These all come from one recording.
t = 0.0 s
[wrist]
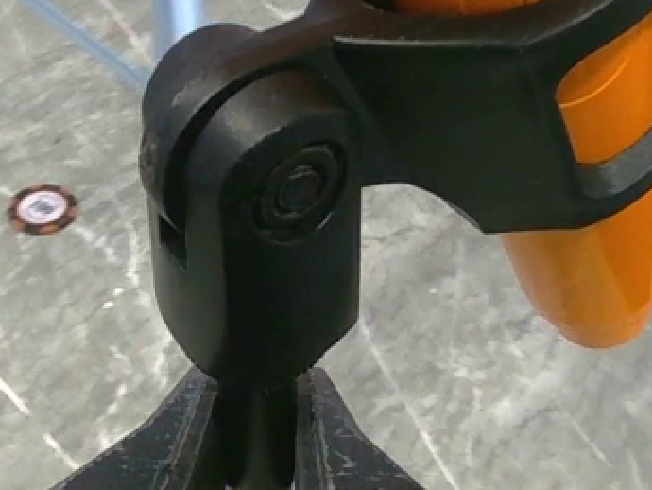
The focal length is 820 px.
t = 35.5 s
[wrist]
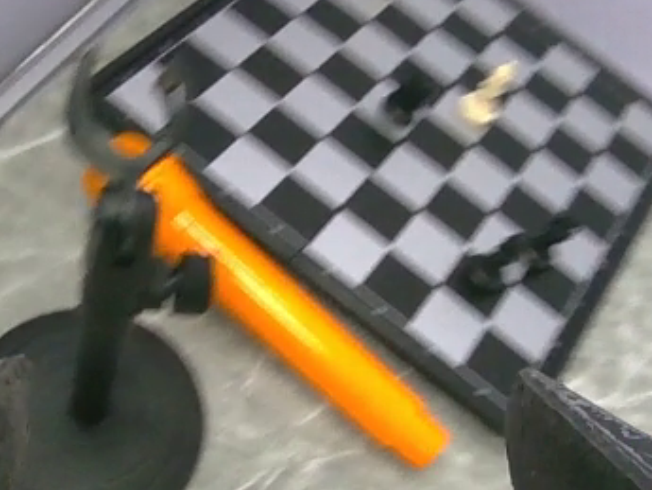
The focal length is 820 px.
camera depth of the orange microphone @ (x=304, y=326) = 418mm
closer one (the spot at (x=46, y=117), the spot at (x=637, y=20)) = the spot at (x=46, y=117)
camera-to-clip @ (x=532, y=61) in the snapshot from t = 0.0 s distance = 96mm
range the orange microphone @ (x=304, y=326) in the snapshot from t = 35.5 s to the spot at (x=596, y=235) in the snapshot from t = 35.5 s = 220mm
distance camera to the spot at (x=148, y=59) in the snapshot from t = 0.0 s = 591mm
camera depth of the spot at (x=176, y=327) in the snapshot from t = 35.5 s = 430mm
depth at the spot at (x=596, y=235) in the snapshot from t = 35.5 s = 529mm
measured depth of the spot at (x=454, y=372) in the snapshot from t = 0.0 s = 427mm
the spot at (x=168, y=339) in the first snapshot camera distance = 421mm
